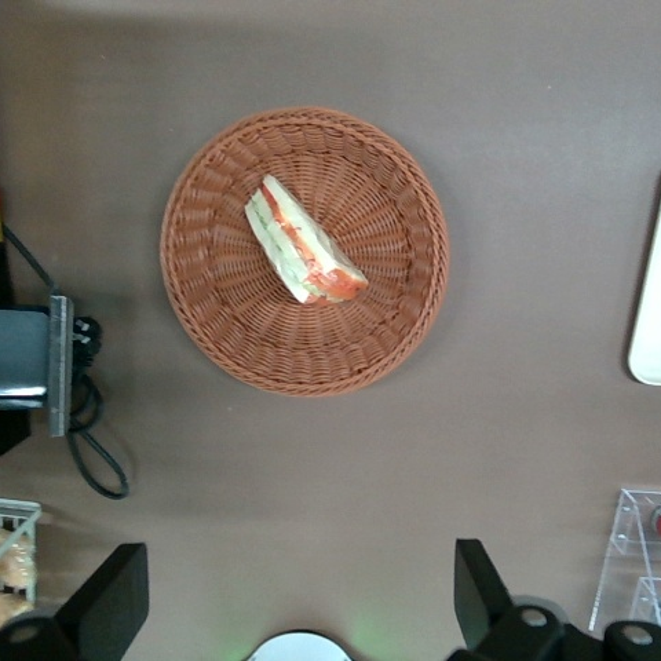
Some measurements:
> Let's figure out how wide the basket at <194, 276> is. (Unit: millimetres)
~296 mm.
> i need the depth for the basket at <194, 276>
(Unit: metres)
~0.57 m.
